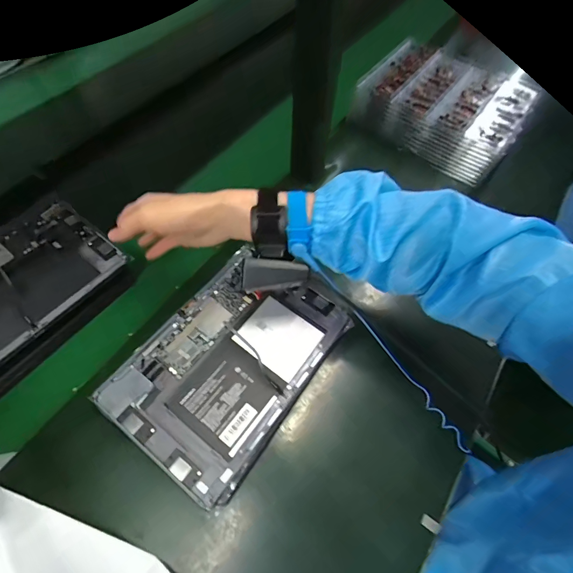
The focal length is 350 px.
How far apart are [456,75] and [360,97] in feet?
0.501

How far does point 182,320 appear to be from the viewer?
1.357 feet

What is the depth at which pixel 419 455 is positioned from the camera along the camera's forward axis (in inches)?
19.12

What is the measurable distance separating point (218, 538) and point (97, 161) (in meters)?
0.576

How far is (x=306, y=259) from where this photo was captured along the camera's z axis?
352 mm

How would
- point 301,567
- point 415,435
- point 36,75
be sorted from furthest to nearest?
point 36,75, point 415,435, point 301,567

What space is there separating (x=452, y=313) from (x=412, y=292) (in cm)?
4.3

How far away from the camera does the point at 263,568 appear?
0.328 metres

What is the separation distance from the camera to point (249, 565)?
0.328 m

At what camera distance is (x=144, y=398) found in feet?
1.203

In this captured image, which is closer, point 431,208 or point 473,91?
point 431,208

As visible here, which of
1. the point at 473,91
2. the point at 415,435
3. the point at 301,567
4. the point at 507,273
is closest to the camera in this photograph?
the point at 507,273

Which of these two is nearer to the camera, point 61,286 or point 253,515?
point 253,515

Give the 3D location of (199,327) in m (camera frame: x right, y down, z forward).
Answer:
(-0.102, 0.049, 0.412)

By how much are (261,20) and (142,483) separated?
2.882ft

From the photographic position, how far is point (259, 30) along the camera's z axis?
759mm

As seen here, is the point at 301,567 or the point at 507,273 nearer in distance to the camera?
the point at 507,273

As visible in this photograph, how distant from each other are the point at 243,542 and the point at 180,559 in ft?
0.193

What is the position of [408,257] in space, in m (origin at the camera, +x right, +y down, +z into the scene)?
(0.113, -0.027, 0.325)

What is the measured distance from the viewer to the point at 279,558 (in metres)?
0.333

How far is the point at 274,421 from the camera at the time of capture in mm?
364

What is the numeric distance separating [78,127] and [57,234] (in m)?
0.519

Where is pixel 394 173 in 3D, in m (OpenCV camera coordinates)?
(0.201, -0.210, 0.652)
